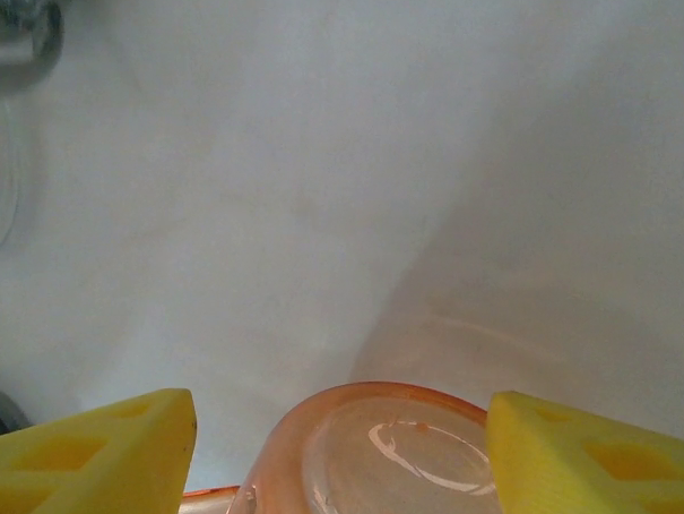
If I'm looking through this camera, how far away is the orange dripper located at <405, 456>?

13.0 cm.

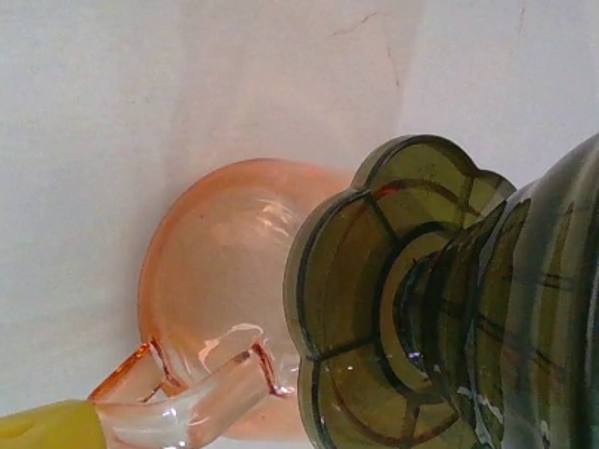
If I'm looking through this camera, how far away is the pink cup located at <215, 245>?

21.9 cm.

